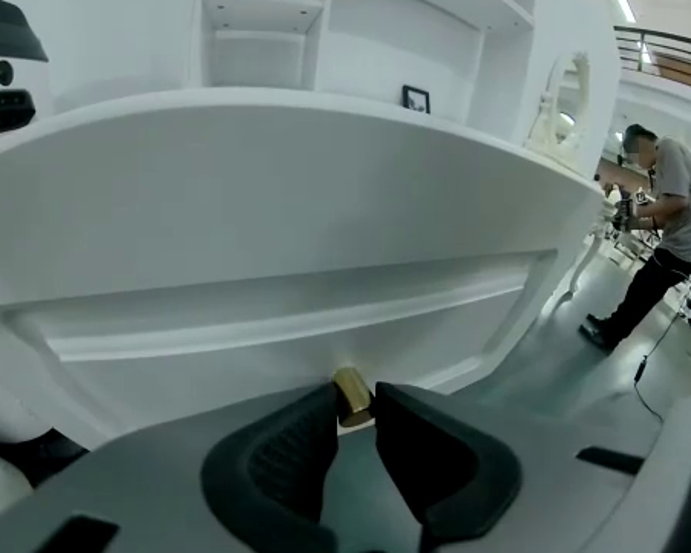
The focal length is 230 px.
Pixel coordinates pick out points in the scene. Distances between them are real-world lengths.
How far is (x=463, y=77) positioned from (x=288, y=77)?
2.355ft

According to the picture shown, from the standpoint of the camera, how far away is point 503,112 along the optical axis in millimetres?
695

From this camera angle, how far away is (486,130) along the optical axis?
0.79 meters

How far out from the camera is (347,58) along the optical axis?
0.61 metres

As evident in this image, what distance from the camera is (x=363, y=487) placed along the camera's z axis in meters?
0.47

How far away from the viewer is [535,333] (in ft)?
3.21

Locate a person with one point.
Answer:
[667, 229]

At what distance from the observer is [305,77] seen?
1.757 ft

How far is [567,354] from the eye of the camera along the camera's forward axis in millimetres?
896

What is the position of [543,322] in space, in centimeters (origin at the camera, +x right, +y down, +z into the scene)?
(110.3, 26.2, 104.7)

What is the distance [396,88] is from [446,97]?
24.4 cm

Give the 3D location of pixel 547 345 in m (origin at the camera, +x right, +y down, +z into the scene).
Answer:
(1.027, 0.357, 0.928)

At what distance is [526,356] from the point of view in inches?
34.11
